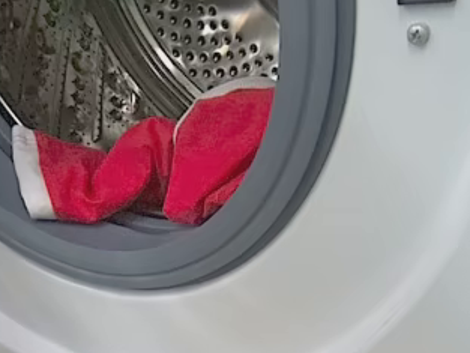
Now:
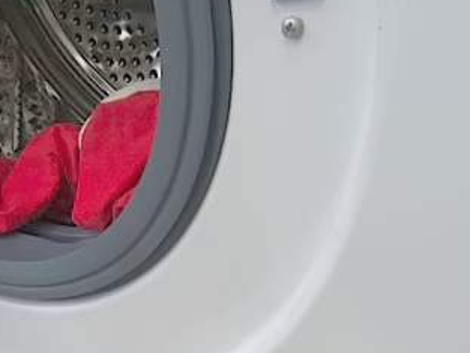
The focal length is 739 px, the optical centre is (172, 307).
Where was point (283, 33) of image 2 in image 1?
[408, 39]
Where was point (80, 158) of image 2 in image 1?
[174, 152]
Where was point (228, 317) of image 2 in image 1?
[319, 315]
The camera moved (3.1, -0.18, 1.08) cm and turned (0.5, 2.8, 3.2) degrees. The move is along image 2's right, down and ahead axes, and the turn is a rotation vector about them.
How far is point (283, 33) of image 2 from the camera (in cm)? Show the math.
In image 1: (408, 39)
Lens distortion: small
With the camera's turn undone = (408, 39) rotated by (-0.5, -2.8, -3.2) degrees = (353, 38)
Shift in x = 353 - 283 = 70 px
Pixels from centre = 353 - 172 = 181 px
Depth = (focal length * move right - pixels from centre * move ahead) / shift = (739 * 3.1 - 181 * 1.08) / 70 = (2290.9 - 195.48) / 70 = 2095.42 / 70 = 29.9 cm
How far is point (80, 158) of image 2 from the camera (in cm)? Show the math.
In image 1: (174, 152)
Lens distortion: small
With the camera's turn undone = (174, 152) rotated by (-0.5, -2.8, -3.2) degrees = (129, 160)
Shift in x = 129 - 80 = 49 px
Pixels from centre = 129 - 172 = -43 px
Depth = (focal length * move right - pixels from centre * move ahead) / shift = (739 * 3.1 - (-43) * 1.08) / 49 = (2290.9 - (-46.44)) / 49 = 2337.34 / 49 = 47.7 cm
